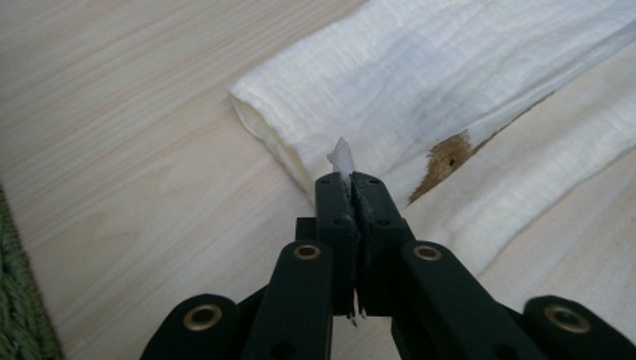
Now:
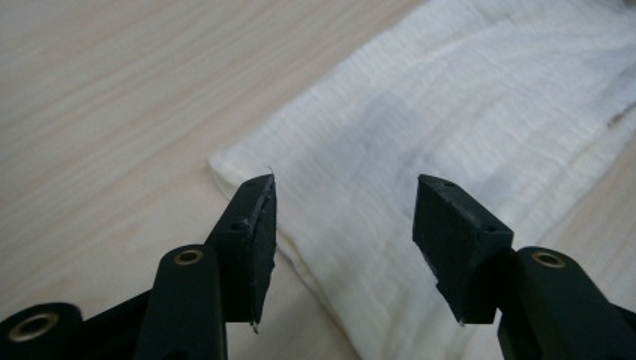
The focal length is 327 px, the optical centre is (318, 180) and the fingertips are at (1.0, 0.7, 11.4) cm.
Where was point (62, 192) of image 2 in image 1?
[101, 134]
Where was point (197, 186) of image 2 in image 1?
[226, 129]
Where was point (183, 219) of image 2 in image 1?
[214, 164]
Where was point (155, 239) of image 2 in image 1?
[186, 181]
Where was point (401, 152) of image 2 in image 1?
[420, 88]
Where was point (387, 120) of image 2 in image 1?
[410, 58]
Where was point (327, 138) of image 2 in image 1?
[344, 70]
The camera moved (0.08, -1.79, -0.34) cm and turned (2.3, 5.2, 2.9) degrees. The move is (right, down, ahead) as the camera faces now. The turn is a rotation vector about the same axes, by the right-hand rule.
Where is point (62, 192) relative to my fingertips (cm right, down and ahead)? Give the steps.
In image 1: (101, 134)
Lens distortion: small
Corrected for the turn = (101, 134) rotated by (-2.3, -5.2, -2.9) degrees = (55, 157)
Parallax in y = 157 - 192 = -35 px
Pixels from centre = 157 - 180 = -23 px
Depth = (focal length * move down - pixels from centre * move ahead) / parallax = (327 * (-1.79) - (-23) * (-0.34)) / (-35) = (-585.33 - 7.82) / (-35) = -593.15 / (-35) = 16.9 cm
Right of the camera ≈ -13.4 cm
Down from the camera ≈ 0.7 cm
From the fingertips = (right, down, depth) - fingertips = (-13.4, 0.7, 16.9) - (1.0, 0.7, 11.4) = (-14.4, 0.0, 5.5) cm
Between the fingers? no
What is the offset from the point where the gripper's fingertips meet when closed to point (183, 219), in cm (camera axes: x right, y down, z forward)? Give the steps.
In image 1: (214, 164)
Lens distortion: small
Corrected for the turn = (214, 164) rotated by (-2.3, -5.2, -2.9) degrees = (180, 183)
Parallax in y = 183 - 219 = -36 px
Pixels from centre = 183 - 180 = 3 px
Depth = (focal length * move down - pixels from centre * move ahead) / parallax = (327 * (-1.79) - 3 * (-0.34)) / (-36) = (-585.33 - (-1.02)) / (-36) = -584.31 / (-36) = 16.2 cm
Right of the camera = (x - centre x) * depth / focal length = (183 - 318) * 16.2 / 327 = -6.7 cm
Down from the camera = (y - centre y) * depth / focal length = (219 - 180) * 16.2 / 327 = 1.9 cm
From the fingertips = (right, down, depth) - fingertips = (-6.7, 1.9, 16.2) - (1.0, 0.7, 11.4) = (-7.7, 1.2, 4.8) cm
Between the fingers? no
